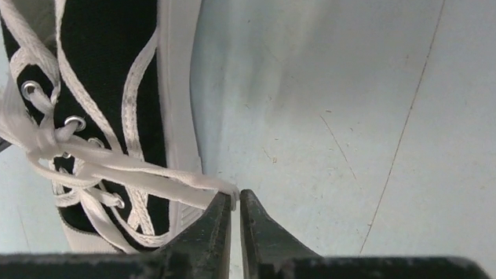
Is the shoe within 1.5 inches of the gripper's line of approach?
nope
Fingertips to the metal eyelet @ (72, 119), what's the distance?
3.0 inches
Along the approach axis only, how far from the fingertips to the shoe?
0.8 inches
